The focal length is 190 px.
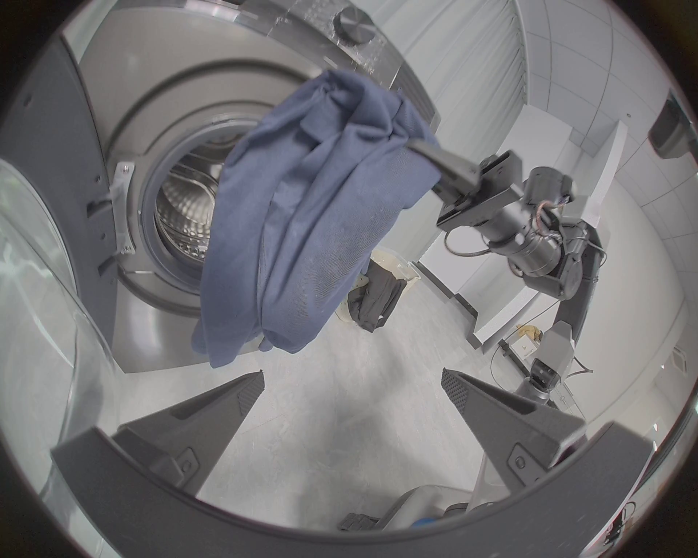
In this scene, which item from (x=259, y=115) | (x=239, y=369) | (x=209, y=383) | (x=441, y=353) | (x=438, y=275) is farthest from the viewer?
(x=438, y=275)

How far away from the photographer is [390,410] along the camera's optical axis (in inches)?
26.06

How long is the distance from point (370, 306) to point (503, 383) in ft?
5.864

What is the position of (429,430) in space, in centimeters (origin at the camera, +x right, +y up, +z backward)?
(35.8, -67.8, -65.3)

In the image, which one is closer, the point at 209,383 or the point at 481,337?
the point at 209,383

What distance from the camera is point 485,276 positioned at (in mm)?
2114

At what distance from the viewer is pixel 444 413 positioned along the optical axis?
2.533 feet

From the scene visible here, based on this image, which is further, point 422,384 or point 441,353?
point 441,353

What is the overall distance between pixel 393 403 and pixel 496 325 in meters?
1.397

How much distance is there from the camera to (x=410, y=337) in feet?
3.834

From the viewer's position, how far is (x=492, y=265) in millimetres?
2031

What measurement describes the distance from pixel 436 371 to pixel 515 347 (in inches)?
70.86

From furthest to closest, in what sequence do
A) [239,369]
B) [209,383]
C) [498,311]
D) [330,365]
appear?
[498,311] → [330,365] → [239,369] → [209,383]

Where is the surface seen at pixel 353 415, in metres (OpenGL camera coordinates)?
(0.016, -0.486, -0.579)

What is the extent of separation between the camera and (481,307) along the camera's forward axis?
7.282 feet

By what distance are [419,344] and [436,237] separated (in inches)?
67.39

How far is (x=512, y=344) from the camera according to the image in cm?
184.0

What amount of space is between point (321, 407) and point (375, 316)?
0.443 meters

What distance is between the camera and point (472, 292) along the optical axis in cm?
226.9

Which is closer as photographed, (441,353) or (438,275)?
(441,353)

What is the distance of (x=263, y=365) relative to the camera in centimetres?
56.0

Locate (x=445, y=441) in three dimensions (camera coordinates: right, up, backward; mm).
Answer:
(442, -750, -633)

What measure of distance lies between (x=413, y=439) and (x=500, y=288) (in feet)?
7.236
